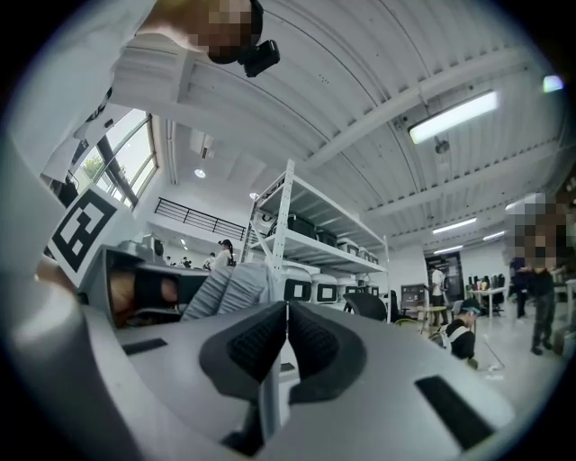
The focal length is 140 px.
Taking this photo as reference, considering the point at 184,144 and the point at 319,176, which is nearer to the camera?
the point at 319,176

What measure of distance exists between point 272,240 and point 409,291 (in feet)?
17.954

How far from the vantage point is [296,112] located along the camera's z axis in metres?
1.256

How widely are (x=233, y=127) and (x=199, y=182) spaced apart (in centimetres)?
578.1

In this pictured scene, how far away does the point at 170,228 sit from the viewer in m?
4.770

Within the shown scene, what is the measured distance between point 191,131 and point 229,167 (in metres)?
1.888

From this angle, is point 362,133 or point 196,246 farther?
point 196,246

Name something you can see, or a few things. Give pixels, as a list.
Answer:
- garment [236,291]

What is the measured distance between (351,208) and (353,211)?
129 mm

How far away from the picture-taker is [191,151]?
4170mm

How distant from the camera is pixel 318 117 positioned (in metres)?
1.301

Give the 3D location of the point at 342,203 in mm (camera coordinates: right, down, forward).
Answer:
(1091, -557, 2662)

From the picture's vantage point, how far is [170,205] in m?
4.970

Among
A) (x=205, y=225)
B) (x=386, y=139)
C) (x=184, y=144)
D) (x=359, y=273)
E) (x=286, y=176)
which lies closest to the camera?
(x=286, y=176)

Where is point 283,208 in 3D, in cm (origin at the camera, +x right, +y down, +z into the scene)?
(-3.1, -12.5, 77.4)

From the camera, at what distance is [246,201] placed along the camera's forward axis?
5.948m

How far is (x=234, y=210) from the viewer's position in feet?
19.935

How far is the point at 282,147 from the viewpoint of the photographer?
1708mm
